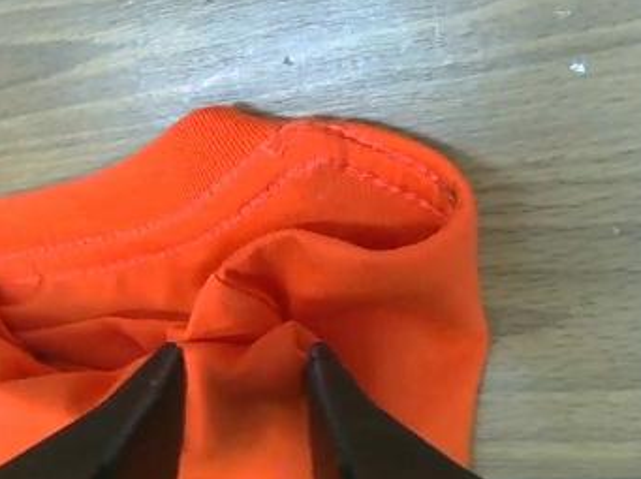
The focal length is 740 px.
Query: i need the depth for pixel column 393, row 179
Give it in centimetres.
Result: approx. 16.2 cm
Query: Could you check if pixel column 425, row 49 is closer to the camera than 13 cm?
Result: no
Query: Please report the distance between the lens and pixel column 359, row 51. Give it in centimetres.
Result: approx. 16.5 cm
